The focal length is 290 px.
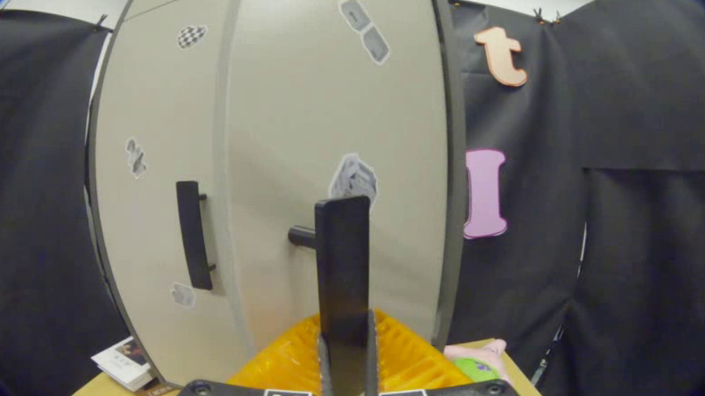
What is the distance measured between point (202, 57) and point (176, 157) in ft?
0.498

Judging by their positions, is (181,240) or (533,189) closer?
(181,240)

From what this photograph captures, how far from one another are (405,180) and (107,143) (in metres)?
0.415

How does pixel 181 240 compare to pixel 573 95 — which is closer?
pixel 181 240

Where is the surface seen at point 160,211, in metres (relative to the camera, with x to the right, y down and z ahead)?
(-0.249, 0.019, 0.312)

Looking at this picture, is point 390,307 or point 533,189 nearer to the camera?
point 390,307

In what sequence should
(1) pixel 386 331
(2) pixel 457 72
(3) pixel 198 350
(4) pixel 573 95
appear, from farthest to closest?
(4) pixel 573 95, (3) pixel 198 350, (2) pixel 457 72, (1) pixel 386 331

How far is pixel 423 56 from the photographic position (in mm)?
268

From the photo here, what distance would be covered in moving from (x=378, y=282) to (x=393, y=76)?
0.239 meters

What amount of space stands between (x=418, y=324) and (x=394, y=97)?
0.971ft

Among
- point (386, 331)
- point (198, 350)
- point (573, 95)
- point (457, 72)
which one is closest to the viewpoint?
point (386, 331)

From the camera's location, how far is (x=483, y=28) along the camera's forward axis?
0.780 meters

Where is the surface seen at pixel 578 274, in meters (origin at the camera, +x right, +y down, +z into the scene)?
(0.886, 0.334, 0.822)

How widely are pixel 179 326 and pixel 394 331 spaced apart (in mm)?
405

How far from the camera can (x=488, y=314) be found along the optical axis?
2.880ft

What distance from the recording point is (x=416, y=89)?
271mm

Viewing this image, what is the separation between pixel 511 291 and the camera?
0.863 m

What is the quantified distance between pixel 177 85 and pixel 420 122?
0.304 metres

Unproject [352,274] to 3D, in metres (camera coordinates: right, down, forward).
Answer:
(0.000, 0.036, 0.115)

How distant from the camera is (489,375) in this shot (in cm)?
47.8

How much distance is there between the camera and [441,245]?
304mm

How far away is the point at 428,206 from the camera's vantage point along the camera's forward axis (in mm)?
293

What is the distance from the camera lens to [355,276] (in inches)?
4.54
